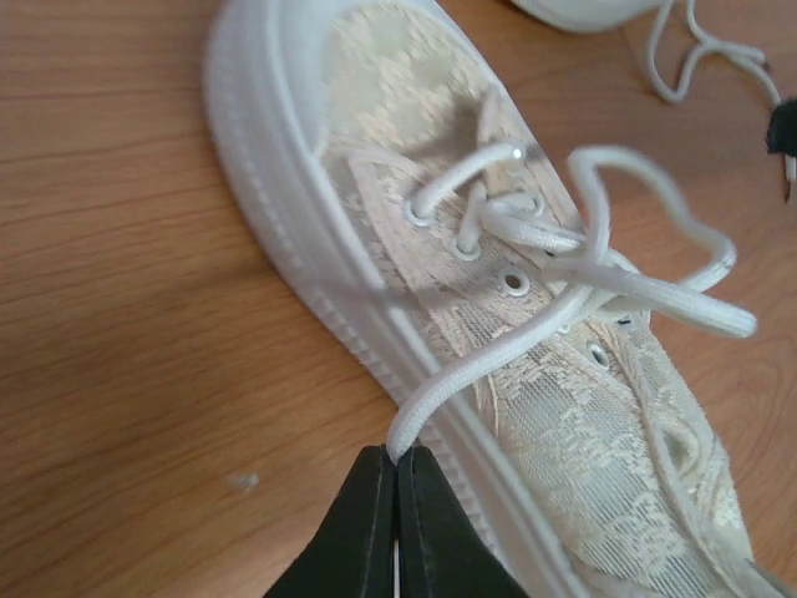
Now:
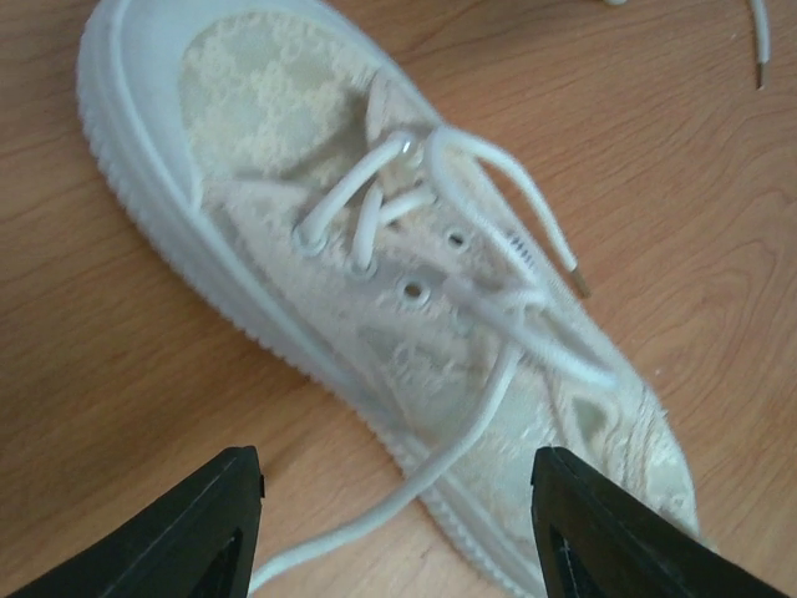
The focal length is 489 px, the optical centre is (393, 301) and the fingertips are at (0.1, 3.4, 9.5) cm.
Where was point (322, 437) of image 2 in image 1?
[361, 441]
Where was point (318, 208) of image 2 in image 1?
[432, 185]
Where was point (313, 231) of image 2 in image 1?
[424, 204]
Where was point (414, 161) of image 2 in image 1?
[514, 172]
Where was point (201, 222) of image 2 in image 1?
[318, 171]
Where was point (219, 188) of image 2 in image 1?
[343, 143]
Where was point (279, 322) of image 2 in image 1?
[375, 284]
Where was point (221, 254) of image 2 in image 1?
[331, 205]
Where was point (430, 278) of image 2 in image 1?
[530, 272]
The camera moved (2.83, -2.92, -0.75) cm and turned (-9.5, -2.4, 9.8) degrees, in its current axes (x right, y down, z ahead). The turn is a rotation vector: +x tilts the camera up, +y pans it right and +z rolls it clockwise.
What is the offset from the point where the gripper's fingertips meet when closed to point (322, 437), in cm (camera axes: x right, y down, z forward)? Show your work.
In image 1: (361, 441)
Lens distortion: small
Corrected for the turn = (361, 441) rotated by (9.5, 2.4, -9.8) degrees = (399, 358)
Shift in y = 358 - 437 = -79 px
Pixels from centre = 358 - 301 = 57 px
Depth = (focal length * move down - pixels from centre * move ahead) / shift = (489 * (-2.92) - 57 * (-0.75)) / (-79) = (-1427.88 - (-42.75)) / (-79) = -1385.13 / (-79) = 17.5 cm
Right of the camera = (x - centre x) * depth / focal length = (322 - 393) * 17.5 / 489 = -2.5 cm
Down from the camera = (y - centre y) * depth / focal length = (437 - 301) * 17.5 / 489 = 4.9 cm
From the fingertips = (right, down, depth) - fingertips = (-2.5, 4.9, 17.5) - (0.1, 3.4, 9.5) = (-2.6, 1.5, 8.0) cm
If I closed now, would that point be between the fingertips? no
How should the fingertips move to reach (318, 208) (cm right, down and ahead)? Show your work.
In image 1: (432, 185)
Lens distortion: small
Corrected for the turn = (432, 185) rotated by (9.5, 2.4, -9.8) degrees = (427, 88)
Shift in y = 88 - 208 = -120 px
Pixels from centre = 88 - 301 = -213 px
Depth = (focal length * move down - pixels from centre * move ahead) / shift = (489 * (-2.92) - (-213) * (-0.75)) / (-120) = (-1427.88 - 159.75) / (-120) = -1587.63 / (-120) = 13.2 cm
Right of the camera = (x - centre x) * depth / focal length = (318 - 393) * 13.2 / 489 = -2.0 cm
Down from the camera = (y - centre y) * depth / focal length = (208 - 301) * 13.2 / 489 = -2.5 cm
From the fingertips = (right, down, depth) - fingertips = (-2.0, -2.5, 13.2) - (0.1, 3.4, 9.5) = (-2.1, -5.9, 3.7) cm
If I closed now, would that point be between the fingertips? no
